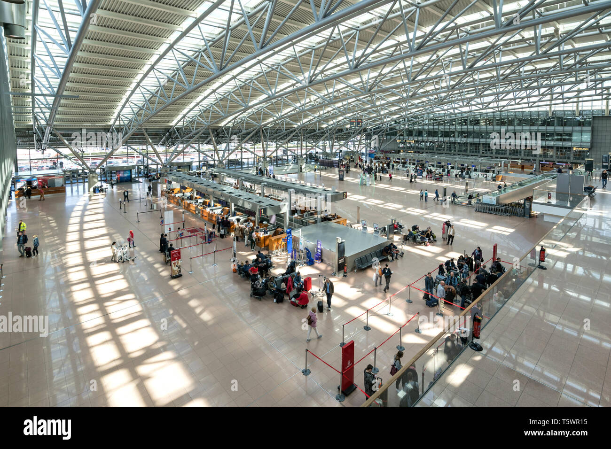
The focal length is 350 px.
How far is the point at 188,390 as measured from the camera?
8094mm

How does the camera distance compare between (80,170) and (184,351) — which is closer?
(184,351)

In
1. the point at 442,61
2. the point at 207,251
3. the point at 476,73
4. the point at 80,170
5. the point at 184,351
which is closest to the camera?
the point at 184,351

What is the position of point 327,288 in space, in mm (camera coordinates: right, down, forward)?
(749, 2184, 12055)

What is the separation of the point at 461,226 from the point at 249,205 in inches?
545

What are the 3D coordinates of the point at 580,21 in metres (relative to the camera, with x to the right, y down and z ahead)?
(14.27, -10.52, 18.23)

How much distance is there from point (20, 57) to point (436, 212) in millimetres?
27978

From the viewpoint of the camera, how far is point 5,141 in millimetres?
19094

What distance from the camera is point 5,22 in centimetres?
1095

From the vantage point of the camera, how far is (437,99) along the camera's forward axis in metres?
40.9

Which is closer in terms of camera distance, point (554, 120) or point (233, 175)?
point (233, 175)

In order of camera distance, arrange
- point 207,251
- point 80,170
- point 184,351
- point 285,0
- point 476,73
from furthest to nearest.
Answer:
1. point 80,170
2. point 476,73
3. point 207,251
4. point 285,0
5. point 184,351

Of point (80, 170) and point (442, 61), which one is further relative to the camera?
point (80, 170)

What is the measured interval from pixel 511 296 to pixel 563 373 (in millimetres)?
3578

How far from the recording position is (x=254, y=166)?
53562 millimetres

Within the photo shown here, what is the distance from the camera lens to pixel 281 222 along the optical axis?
72.1 feet

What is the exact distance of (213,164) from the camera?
5422 cm

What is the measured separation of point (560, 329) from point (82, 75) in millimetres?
25899

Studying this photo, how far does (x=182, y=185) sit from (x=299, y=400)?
1168 inches

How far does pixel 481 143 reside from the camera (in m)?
59.0

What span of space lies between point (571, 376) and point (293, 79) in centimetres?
2051

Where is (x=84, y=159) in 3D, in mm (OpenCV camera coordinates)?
(-24140, -7055, 38375)

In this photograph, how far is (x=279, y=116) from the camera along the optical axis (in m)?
37.3
